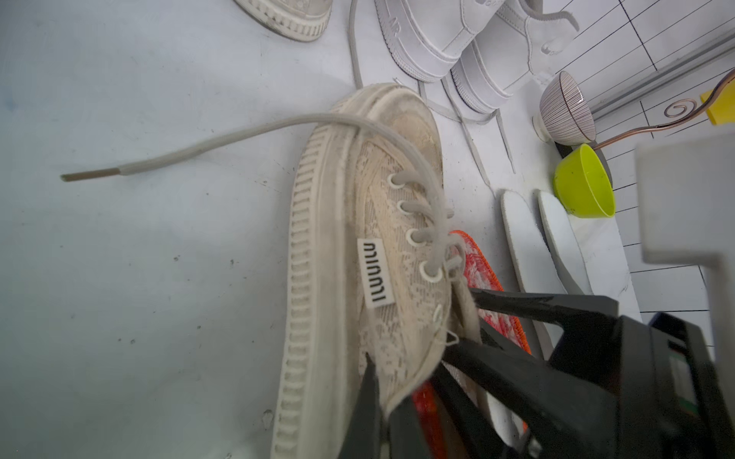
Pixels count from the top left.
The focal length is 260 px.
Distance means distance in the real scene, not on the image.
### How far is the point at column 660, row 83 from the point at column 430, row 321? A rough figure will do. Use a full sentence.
Measured point to point, the point at column 660, row 83 and the point at column 430, row 321 are 89 cm apart.

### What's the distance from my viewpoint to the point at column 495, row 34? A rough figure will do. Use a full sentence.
The point at column 495, row 34 has a depth from the camera of 28 cm.

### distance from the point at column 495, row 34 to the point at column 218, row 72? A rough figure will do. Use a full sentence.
Taking depth into account, the point at column 495, row 34 and the point at column 218, row 72 are 27 cm apart.

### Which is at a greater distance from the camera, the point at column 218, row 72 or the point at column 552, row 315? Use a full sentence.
Between the point at column 552, row 315 and the point at column 218, row 72, the one that lies farther from the camera is the point at column 218, row 72.

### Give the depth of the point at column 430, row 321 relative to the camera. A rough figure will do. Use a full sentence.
The camera sees the point at column 430, row 321 at a depth of 9 cm.

